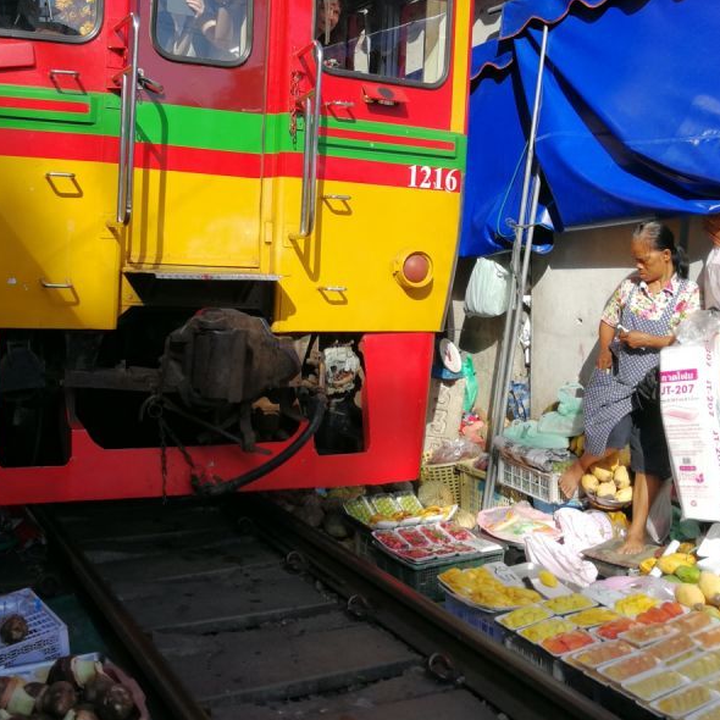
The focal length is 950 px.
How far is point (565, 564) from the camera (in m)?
4.777
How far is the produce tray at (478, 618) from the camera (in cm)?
393.8
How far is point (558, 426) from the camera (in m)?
5.910
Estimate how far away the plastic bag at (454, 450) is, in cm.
641.4
